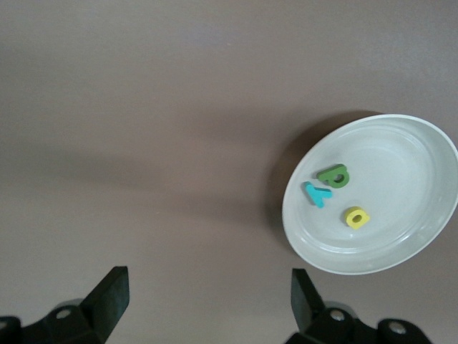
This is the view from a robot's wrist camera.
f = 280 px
Relative to the end effector, the beige plate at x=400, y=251 falls on the right.
The remaining forward travel before the fingers are even with the beige plate is 16.7 centimeters.
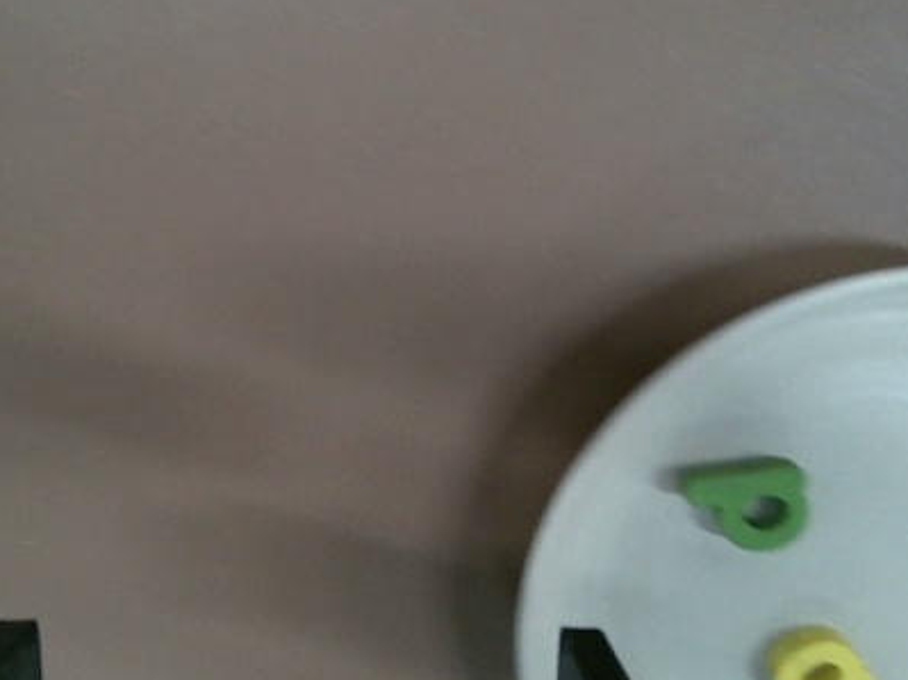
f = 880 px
Relative to the end effector, the beige plate at x=906, y=415 falls on the right.
The remaining forward travel before the fingers are even with the beige plate at x=906, y=415 is 7.4 centimeters.
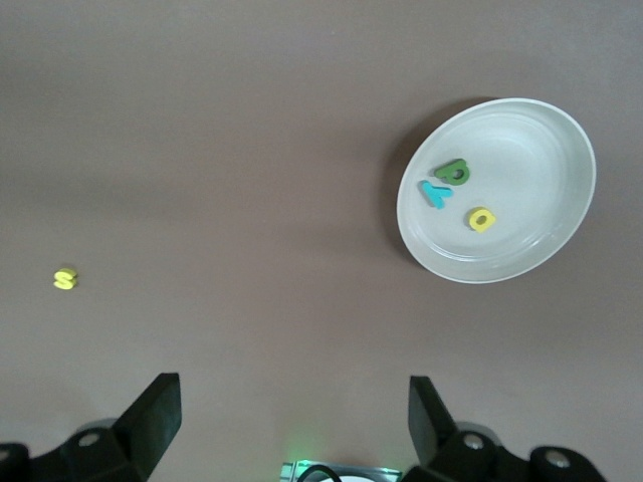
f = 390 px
Relative to the end effector, the round cream-beige shallow plate at x=543, y=256 falls on the right.
The remaining forward travel before the fingers are even with the round cream-beige shallow plate at x=543, y=256 is 26.0 centimeters.
